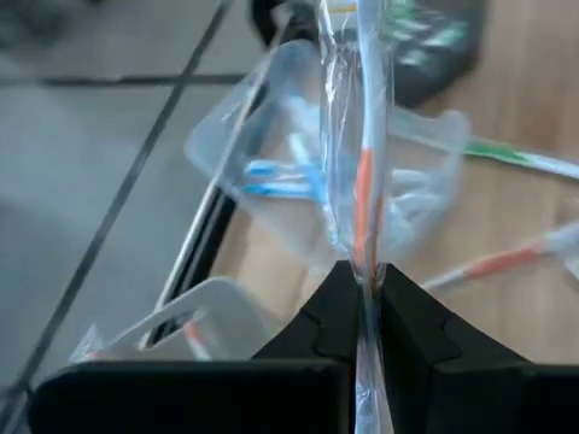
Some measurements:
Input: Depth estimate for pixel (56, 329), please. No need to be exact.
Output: I'd estimate 65 inches.
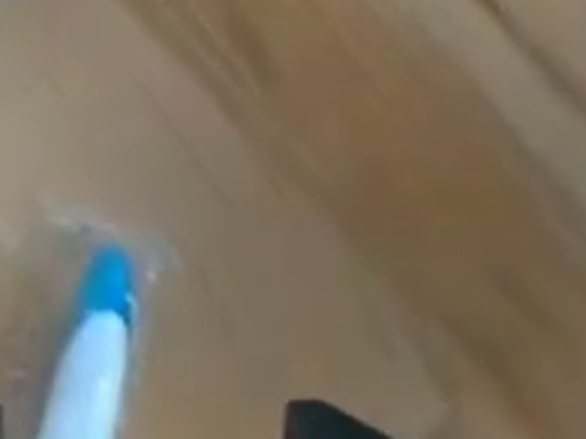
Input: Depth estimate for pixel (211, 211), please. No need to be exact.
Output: I'd estimate 7 inches.
